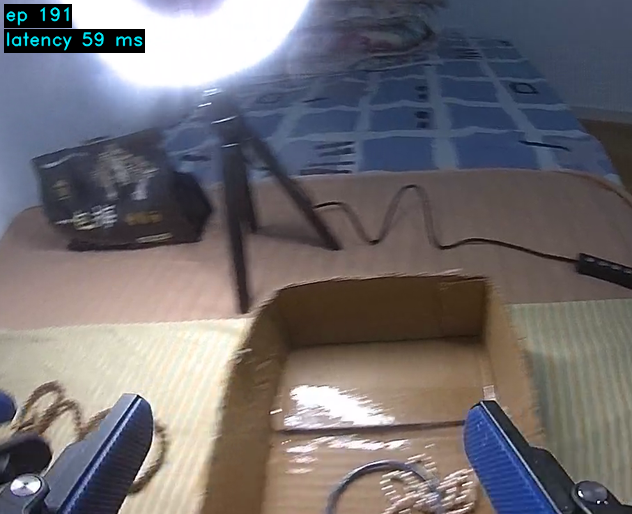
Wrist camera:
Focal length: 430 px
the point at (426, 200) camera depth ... 49.5 cm
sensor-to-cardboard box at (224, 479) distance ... 21.9 cm
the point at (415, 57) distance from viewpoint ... 101.6 cm
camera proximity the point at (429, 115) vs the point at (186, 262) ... the point at (186, 262)
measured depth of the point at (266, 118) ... 85.5 cm
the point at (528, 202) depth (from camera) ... 46.0 cm
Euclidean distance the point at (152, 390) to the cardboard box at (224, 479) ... 15.0 cm
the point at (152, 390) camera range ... 34.0 cm
